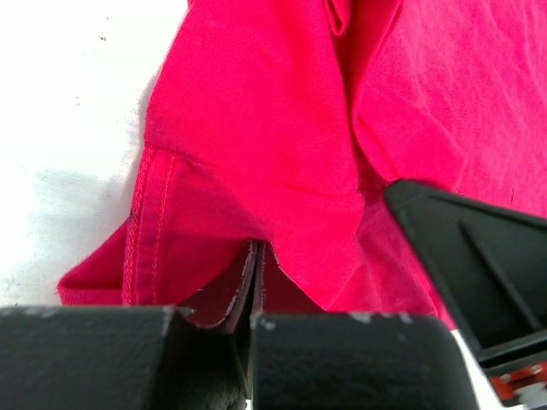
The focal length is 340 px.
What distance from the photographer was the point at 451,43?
0.207 meters

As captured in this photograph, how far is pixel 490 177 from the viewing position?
260 millimetres

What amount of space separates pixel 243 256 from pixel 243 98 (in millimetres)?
61

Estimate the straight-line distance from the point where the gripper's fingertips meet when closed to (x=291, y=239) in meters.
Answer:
0.015

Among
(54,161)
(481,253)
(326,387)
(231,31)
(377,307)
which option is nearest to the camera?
(326,387)

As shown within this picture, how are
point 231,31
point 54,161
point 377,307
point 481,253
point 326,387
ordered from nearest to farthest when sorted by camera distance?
point 326,387, point 54,161, point 231,31, point 481,253, point 377,307

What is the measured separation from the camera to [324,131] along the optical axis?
14.8cm

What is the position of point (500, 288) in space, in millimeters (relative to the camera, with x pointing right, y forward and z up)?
(95, 138, -33)

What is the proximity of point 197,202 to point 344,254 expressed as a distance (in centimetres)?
8.3

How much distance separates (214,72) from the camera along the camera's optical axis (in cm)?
12.3

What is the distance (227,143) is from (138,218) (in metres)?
0.043

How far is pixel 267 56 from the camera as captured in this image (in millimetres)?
133

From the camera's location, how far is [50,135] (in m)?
0.099

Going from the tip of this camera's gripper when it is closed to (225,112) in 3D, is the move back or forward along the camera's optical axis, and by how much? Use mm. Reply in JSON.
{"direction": "back", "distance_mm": 22}

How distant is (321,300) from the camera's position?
6.74 inches

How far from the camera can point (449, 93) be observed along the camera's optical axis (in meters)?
0.214

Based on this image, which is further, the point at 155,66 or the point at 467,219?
the point at 467,219

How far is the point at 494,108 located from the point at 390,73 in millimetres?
128

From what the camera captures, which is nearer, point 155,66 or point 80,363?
point 80,363

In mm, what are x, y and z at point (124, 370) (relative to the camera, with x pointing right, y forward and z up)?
(-13, 30, -14)

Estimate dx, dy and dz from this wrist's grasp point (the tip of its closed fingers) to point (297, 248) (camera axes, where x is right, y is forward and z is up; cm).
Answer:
(1.7, 0.9, -0.2)

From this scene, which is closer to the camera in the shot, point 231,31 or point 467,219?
point 231,31

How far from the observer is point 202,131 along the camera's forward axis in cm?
12.3

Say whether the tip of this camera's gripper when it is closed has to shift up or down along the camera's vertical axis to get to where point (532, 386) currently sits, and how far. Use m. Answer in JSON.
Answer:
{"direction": "down", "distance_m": 0.046}

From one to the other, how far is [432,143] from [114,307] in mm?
196

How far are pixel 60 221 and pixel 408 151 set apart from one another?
0.545 feet

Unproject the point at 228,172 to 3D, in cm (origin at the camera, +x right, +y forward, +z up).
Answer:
(-1.7, 13.0, 1.4)
